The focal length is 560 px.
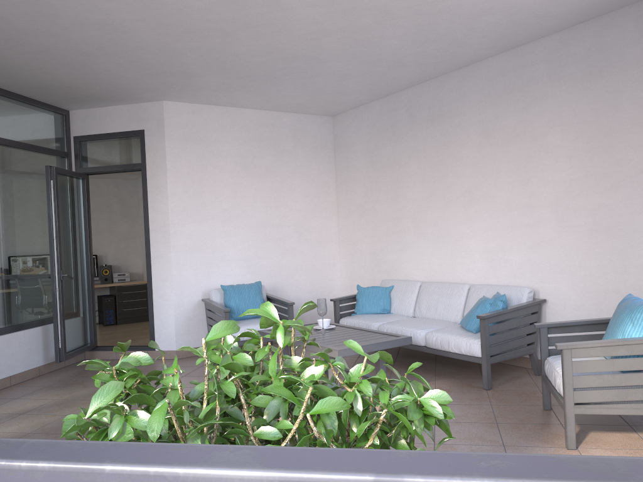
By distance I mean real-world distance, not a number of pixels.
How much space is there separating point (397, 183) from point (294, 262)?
1.67m

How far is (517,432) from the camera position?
348cm

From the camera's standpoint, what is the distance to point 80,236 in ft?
20.7

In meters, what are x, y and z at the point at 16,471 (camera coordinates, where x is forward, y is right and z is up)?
(0.44, -0.24, -0.18)

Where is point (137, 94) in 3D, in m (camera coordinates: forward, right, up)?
(5.92, -1.95, 1.56)

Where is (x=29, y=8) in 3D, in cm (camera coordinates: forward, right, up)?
(372, -195, 155)

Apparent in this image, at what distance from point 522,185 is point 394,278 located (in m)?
2.03

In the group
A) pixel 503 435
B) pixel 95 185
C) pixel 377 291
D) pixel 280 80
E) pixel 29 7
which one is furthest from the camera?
pixel 95 185

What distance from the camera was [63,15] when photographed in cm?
385

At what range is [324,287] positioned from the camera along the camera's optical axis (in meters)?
7.33

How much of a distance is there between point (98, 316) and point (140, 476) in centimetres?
1080

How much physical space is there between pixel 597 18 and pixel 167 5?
327 centimetres

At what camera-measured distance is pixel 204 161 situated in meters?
6.47

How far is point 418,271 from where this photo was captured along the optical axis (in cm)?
621

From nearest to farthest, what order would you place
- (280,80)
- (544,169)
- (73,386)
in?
1. (544,169)
2. (73,386)
3. (280,80)

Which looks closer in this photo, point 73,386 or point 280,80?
point 73,386

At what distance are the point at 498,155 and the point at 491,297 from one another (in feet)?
4.34

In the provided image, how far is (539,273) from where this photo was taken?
4.91 m

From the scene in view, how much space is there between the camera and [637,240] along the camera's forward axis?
13.8ft

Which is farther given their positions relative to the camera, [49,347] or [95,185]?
[95,185]

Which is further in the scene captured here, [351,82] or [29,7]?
[351,82]

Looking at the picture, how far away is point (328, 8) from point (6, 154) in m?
3.62

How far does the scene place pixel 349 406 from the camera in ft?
2.71
